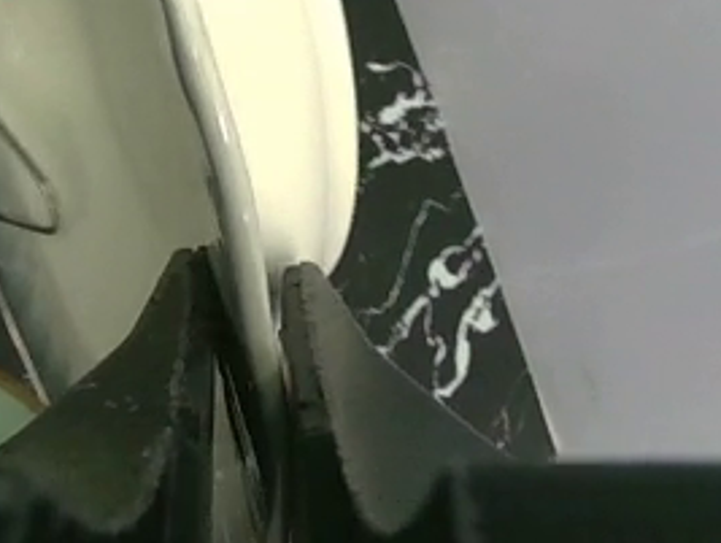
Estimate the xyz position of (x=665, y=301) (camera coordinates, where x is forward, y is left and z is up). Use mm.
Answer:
(529, -146, -13)

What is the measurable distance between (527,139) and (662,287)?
97 mm

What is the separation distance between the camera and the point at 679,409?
57.0 cm

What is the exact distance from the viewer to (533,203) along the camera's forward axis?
1.748ft

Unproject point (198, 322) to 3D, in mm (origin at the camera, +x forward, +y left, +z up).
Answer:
(115, 18, -5)

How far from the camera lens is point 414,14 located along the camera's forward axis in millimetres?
497

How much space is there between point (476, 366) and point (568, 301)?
5.8 cm

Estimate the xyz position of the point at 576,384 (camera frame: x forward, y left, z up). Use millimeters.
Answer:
(598, -116, -60)

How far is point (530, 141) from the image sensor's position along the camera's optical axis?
510 millimetres

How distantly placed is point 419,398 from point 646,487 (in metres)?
0.061

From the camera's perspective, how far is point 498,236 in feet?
1.840

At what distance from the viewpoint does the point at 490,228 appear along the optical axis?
0.559 m

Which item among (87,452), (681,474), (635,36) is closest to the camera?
(681,474)

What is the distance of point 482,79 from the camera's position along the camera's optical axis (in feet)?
1.646

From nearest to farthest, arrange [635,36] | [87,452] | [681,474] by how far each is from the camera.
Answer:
1. [681,474]
2. [87,452]
3. [635,36]

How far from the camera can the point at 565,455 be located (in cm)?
63.9

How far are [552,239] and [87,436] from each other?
18.63 inches

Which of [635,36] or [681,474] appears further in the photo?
[635,36]

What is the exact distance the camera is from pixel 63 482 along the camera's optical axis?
2.90 inches

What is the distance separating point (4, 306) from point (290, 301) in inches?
8.89
